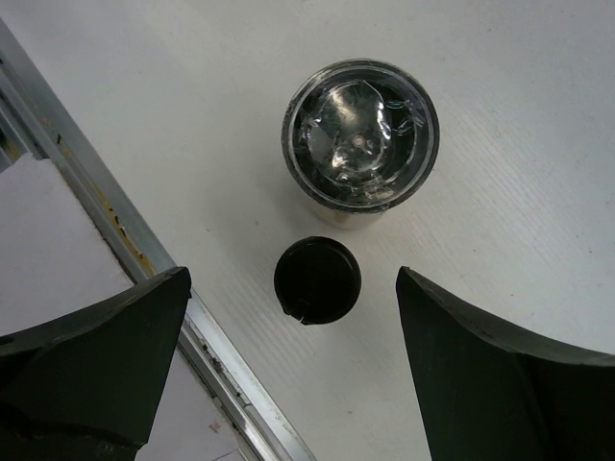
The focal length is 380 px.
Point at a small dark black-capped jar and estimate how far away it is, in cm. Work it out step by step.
Position in the image: (317, 280)
Edges: (317, 236), (317, 325)
Size in pixels = 325 - 236 = 89 px
True size ≈ 4.1 cm
Distance from the camera = focal length · true size / size in pixels = 380 · 4.1 / 89 = 17.5 cm
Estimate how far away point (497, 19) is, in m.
0.273
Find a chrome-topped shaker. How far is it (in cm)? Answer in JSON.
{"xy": [359, 134], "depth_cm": 14.7}
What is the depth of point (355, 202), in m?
0.148
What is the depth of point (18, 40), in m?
0.307
